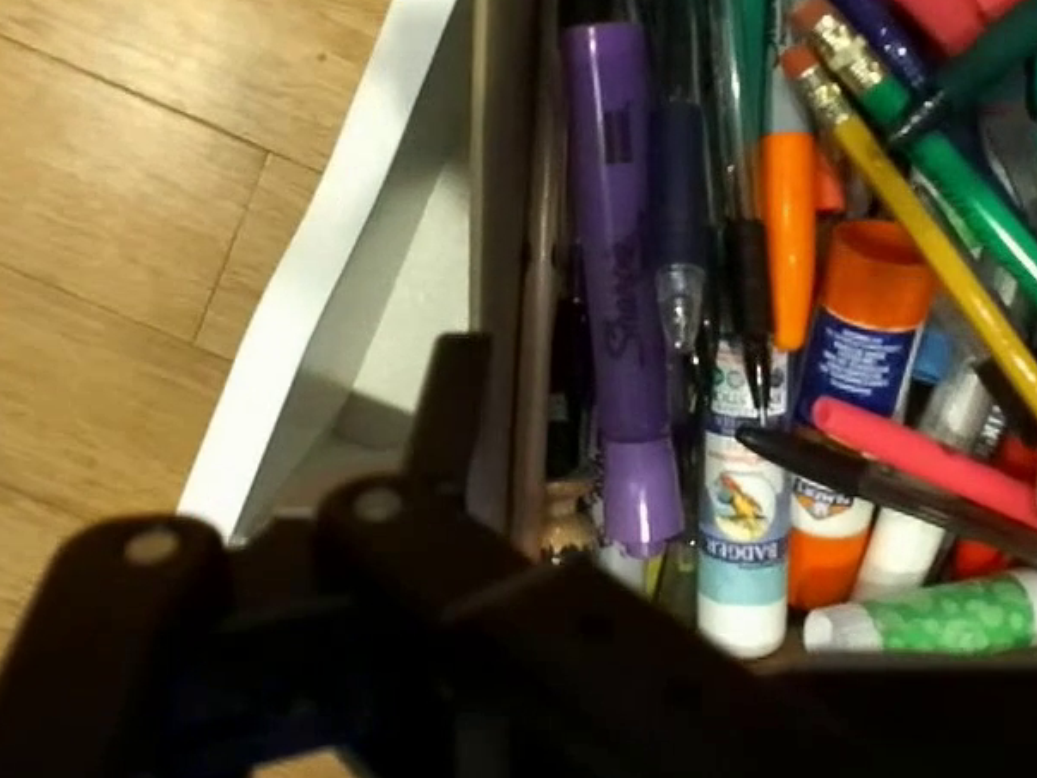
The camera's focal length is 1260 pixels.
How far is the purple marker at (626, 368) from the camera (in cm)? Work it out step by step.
Actual size ≈ 12.1 cm
Edges: (600, 21), (642, 563)
Size in pixels = √((642 − 600)² + (563 − 21)²) = 544 px
Distance = focal length × actual size / size in pixels = 1260 × 12.1 / 544 = 28.0 cm
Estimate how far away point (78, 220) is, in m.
0.802
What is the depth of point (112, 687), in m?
0.091
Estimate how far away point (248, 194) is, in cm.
80.0
